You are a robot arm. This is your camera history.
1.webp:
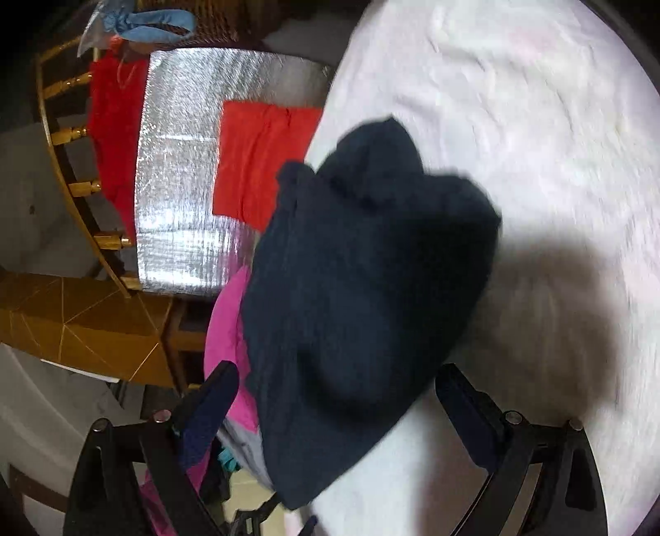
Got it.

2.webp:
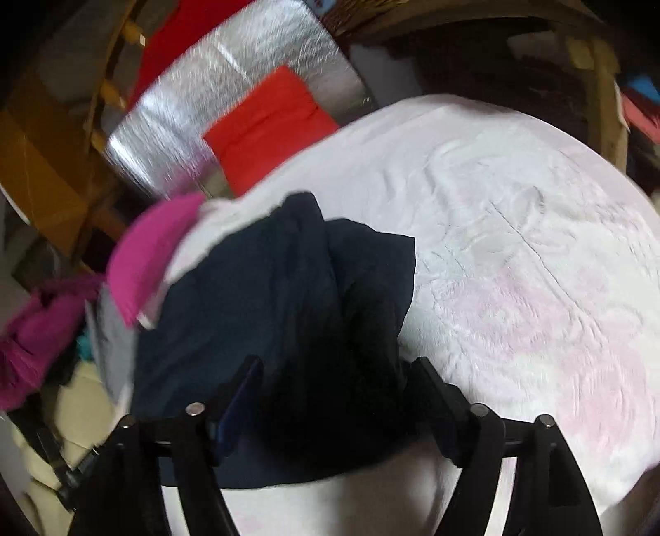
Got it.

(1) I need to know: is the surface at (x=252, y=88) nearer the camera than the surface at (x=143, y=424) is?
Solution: no
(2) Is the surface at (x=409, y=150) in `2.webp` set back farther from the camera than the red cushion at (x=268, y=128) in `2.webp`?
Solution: no
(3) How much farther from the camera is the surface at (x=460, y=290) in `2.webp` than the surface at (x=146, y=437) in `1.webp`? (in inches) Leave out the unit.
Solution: 5.2
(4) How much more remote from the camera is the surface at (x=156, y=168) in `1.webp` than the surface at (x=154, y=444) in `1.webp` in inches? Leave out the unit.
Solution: 23.8
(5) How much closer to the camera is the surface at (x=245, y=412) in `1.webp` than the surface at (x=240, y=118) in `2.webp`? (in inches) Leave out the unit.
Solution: 6.7
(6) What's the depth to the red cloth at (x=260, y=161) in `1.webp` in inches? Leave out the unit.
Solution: 24.9
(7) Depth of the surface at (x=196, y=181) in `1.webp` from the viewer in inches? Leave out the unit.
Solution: 29.3
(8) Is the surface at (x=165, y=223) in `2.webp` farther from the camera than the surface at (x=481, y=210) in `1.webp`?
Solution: yes
